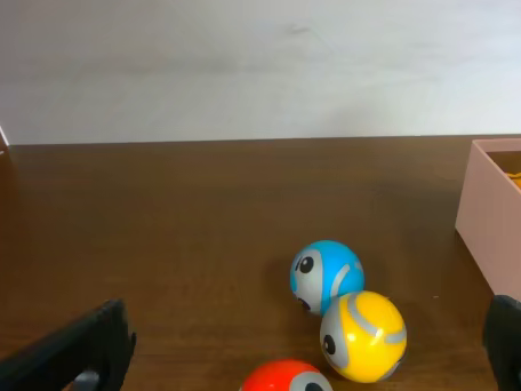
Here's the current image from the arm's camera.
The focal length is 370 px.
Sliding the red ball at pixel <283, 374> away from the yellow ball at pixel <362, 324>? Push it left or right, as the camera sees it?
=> left
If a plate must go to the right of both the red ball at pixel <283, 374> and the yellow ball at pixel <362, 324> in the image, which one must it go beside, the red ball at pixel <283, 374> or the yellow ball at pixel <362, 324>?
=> the yellow ball
